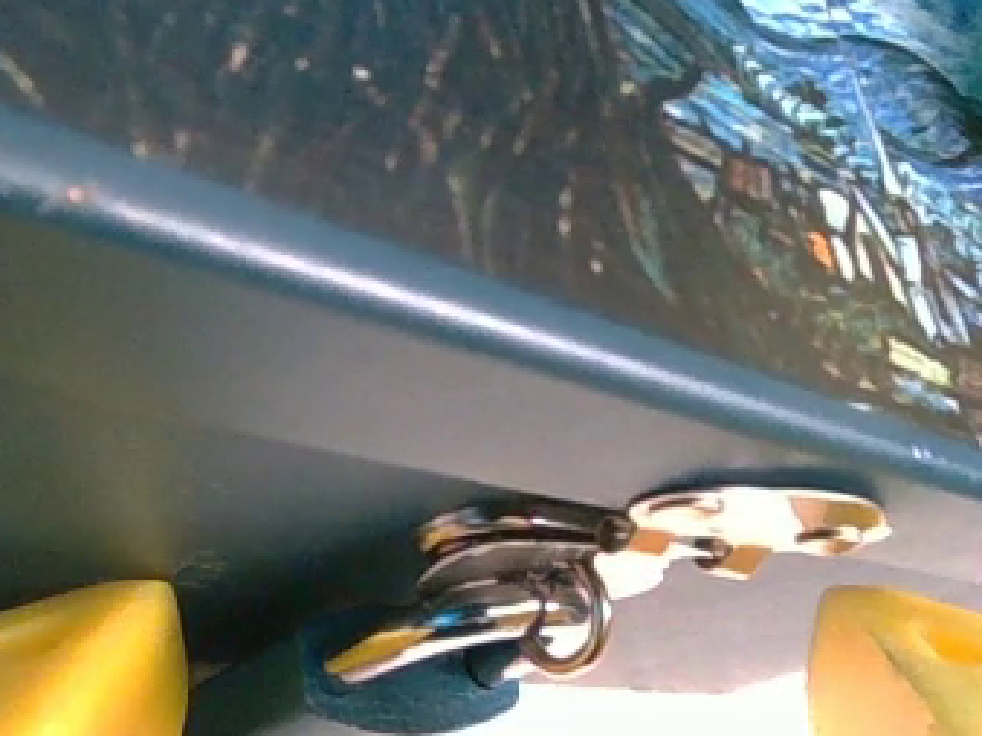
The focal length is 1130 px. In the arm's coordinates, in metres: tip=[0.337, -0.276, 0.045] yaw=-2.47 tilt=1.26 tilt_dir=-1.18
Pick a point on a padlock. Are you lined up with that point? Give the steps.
Padlock: pixel (522, 569)
Going straight down, the gripper lands at: (493, 644)
Error right in the picture: about -0.010 m, after correcting for the viewing angle (in raw pixels, the point is right of the landing spot)
Error up in the picture: about -0.001 m
Picture right, in the arm's axes = (cos(yaw), sin(yaw)) = (cos(-2.47), sin(-2.47)) = (-0.783, -0.622)
Picture up, in the arm's axes = (-sin(yaw), cos(yaw)) = (0.622, -0.783)
Move = error right * picture right + error up * picture up = -0.010 * (-0.783, -0.622) + (-0.001) * (0.622, -0.783) = (0.007, 0.007) m
New position = tip + move = (0.337, -0.276) + (0.007, 0.007) = (0.344, -0.269) m
Length of the move = sqrt(0.007^2 + 0.007^2) = 0.010 m
Lined up (within 0.02 m)? 0.010 < 0.02, so yes
